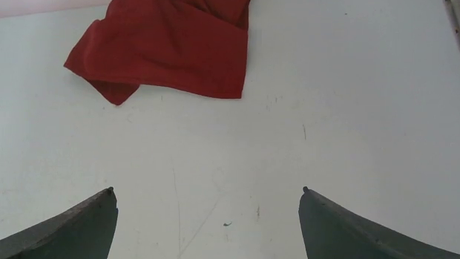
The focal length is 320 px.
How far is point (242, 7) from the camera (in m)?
0.564
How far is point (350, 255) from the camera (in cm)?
9.5
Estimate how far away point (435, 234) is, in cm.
40.1
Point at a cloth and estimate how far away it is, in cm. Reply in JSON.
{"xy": [167, 41], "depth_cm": 53.7}
